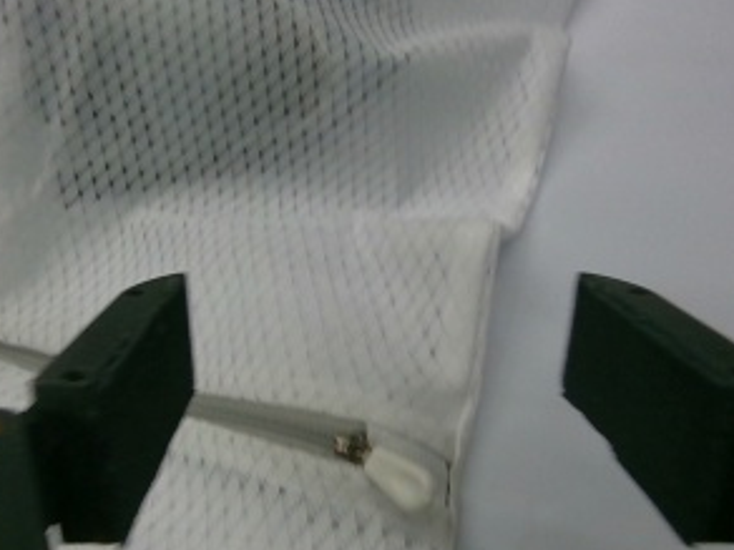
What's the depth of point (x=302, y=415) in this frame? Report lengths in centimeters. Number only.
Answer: 16.7
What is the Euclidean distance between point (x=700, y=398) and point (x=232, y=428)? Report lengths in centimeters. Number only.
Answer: 13.7
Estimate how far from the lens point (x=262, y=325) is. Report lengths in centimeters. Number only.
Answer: 19.7
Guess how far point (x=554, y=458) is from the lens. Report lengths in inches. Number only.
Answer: 6.2
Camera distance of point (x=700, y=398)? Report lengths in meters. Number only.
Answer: 0.071
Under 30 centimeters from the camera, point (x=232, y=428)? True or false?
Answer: True.
